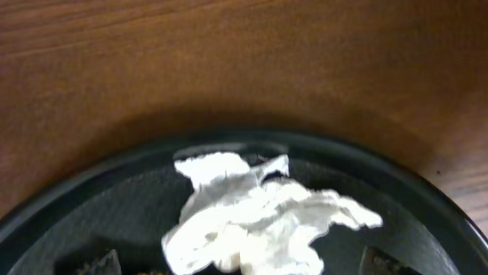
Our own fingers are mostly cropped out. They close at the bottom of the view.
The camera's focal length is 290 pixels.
(1) How far do I need to slide sideways to line up with the round tray @ (x=110, y=209)?
Solution: 7.6cm to the left
(2) How far ahead, along the approach direction, is the round tray @ (x=110, y=209) from the gripper fingers?
Solution: 6.8cm
